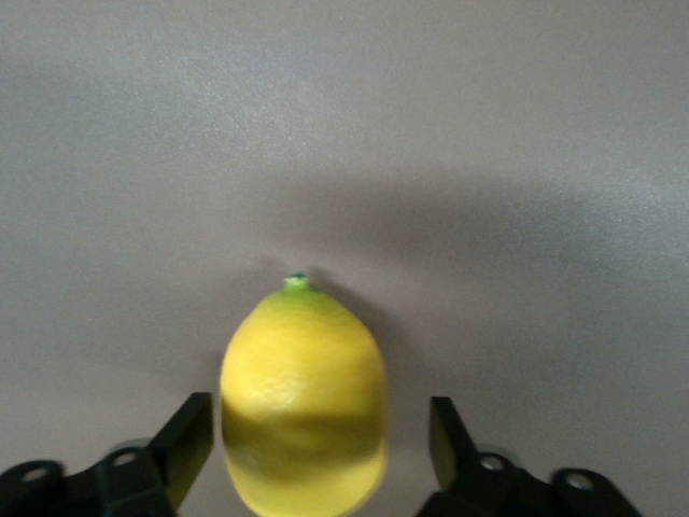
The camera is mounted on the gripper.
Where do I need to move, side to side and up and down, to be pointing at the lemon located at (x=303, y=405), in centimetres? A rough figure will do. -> Left: 0 centimetres, up: 2 centimetres
